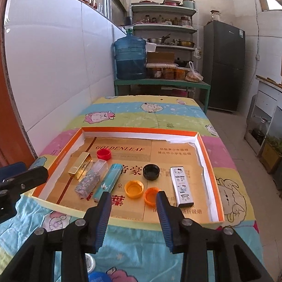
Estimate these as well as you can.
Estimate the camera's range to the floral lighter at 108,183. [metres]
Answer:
0.234 metres
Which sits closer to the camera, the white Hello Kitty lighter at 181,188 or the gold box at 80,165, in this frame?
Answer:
The white Hello Kitty lighter
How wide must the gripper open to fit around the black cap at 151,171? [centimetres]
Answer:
3.1 centimetres
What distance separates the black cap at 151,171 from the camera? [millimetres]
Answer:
255 millimetres
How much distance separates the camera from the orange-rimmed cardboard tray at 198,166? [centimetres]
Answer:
26.9 centimetres
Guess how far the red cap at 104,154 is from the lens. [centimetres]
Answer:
30.4 centimetres
